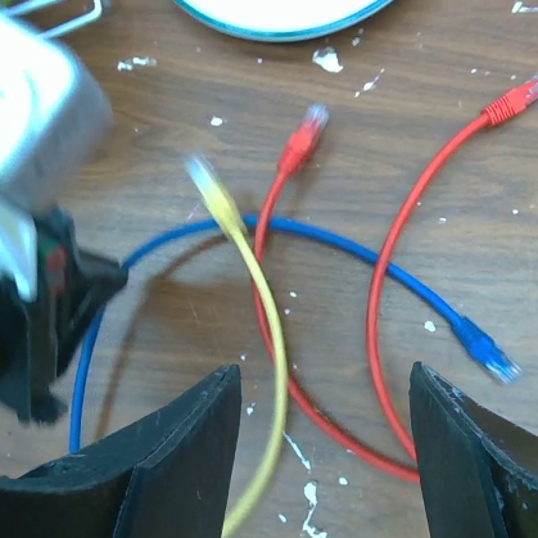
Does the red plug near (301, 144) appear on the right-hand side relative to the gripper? no
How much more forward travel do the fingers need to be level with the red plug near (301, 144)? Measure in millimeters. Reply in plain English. 181 mm more.
